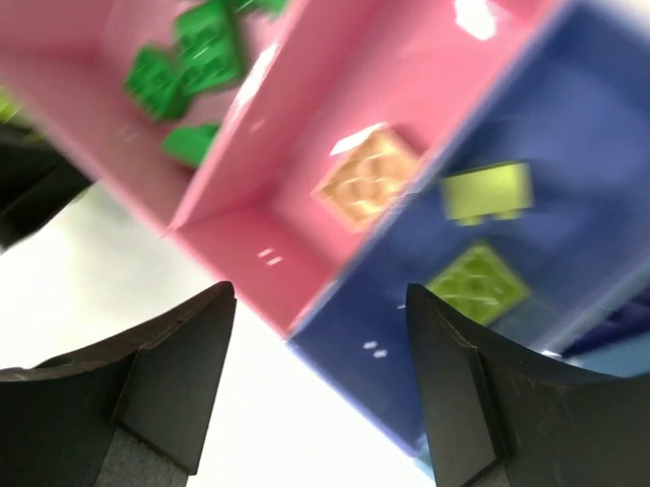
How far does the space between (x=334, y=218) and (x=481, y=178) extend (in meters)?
0.085

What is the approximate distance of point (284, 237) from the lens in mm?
239

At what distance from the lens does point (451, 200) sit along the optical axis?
0.193 metres

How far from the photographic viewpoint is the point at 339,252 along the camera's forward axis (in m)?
0.237

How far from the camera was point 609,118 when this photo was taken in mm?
173

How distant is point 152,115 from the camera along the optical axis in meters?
0.252

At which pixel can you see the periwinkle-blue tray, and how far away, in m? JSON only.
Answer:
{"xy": [609, 90], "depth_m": 0.171}

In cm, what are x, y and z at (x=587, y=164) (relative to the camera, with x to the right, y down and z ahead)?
(11.6, -3.5, 18.1)

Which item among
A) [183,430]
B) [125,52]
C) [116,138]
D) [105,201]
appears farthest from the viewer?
[105,201]

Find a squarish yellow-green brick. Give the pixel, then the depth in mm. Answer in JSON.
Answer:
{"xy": [476, 278], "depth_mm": 197}

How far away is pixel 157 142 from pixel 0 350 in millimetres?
335

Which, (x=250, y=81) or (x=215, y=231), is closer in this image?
(x=250, y=81)

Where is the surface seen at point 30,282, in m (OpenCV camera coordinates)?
(-0.276, 0.038, 0.359)

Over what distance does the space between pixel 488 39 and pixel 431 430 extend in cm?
17.0

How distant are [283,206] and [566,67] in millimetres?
159

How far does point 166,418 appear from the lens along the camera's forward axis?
9.2cm

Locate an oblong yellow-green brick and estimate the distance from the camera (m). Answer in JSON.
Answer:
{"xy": [488, 193], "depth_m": 0.184}

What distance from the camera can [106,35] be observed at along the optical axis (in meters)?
0.246

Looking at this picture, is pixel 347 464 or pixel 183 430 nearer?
pixel 183 430

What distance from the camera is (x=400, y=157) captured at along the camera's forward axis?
0.192 metres

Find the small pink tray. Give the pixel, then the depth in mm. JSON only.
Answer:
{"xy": [254, 249], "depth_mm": 214}
